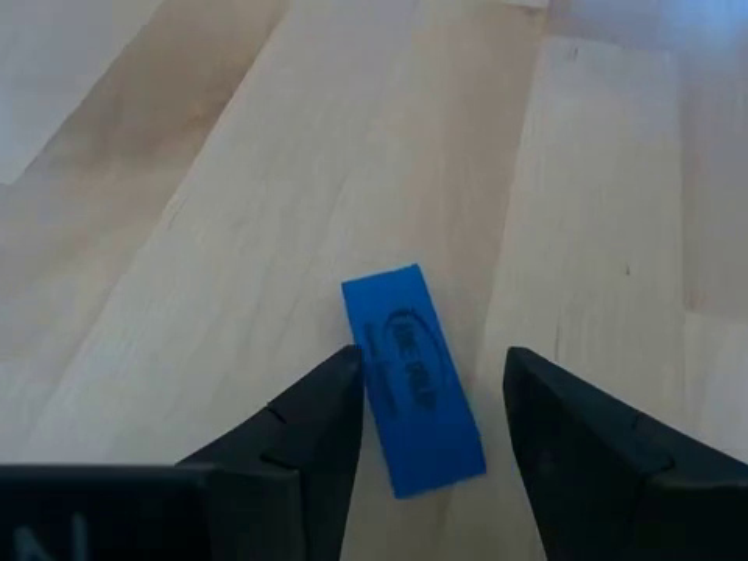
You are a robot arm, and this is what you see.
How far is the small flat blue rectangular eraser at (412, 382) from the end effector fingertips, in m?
roughly 0.006 m
